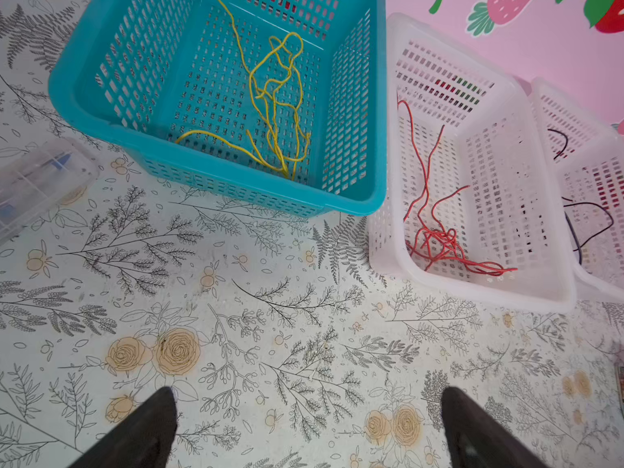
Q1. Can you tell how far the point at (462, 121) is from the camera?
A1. 49.3cm

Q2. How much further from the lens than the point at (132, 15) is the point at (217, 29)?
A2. 13.8cm

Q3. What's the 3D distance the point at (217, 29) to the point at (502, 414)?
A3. 62.4cm

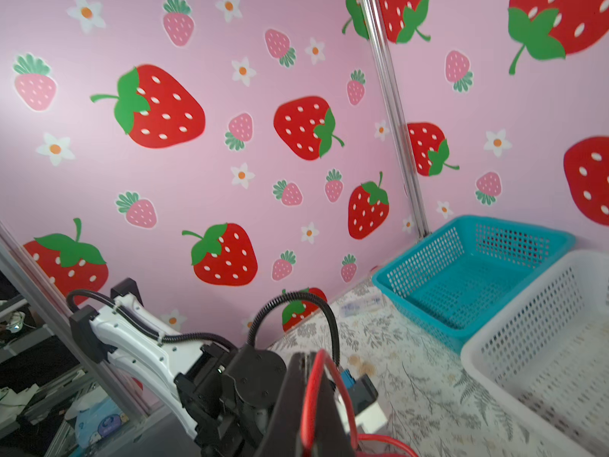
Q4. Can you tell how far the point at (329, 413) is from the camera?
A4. 6.6cm

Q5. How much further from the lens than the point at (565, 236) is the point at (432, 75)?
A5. 15.8cm

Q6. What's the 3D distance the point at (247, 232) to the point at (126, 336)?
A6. 38.9cm

